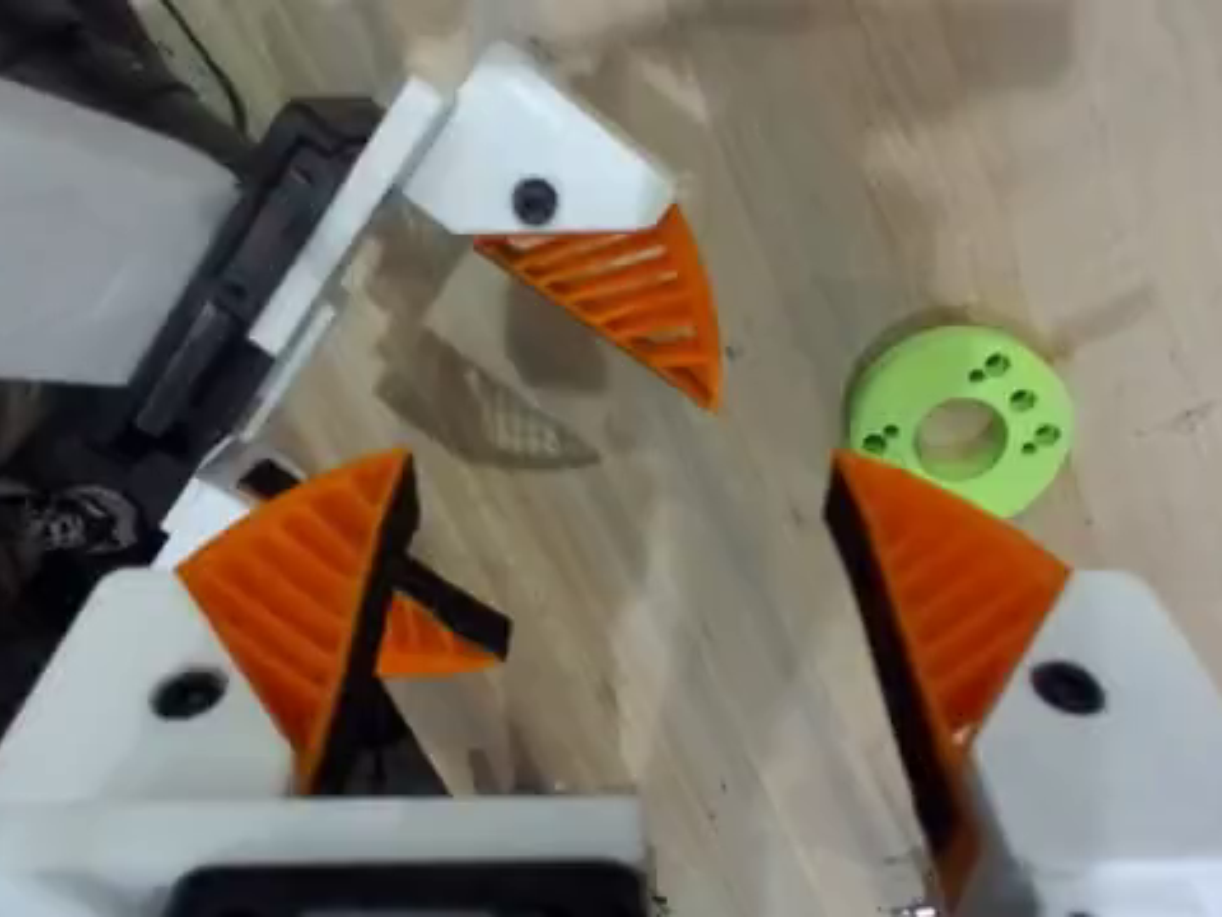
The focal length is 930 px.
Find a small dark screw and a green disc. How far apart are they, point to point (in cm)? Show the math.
Small dark screw: at (192, 691), depth ≈ 11.9 cm
Green disc: at (961, 368), depth ≈ 37.7 cm
Difference across the image ≈ 20.6 cm
Depth difference = 37.7 - 11.9 = 25.8 cm
Straight-line distance = √(difference across the image² + depth difference²) = √(20.6² + 25.8²) = 33.0 cm
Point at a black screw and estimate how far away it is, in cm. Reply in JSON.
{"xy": [1067, 686], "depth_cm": 11.9}
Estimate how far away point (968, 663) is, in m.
0.123
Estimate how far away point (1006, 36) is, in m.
0.345
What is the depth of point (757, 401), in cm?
41.4
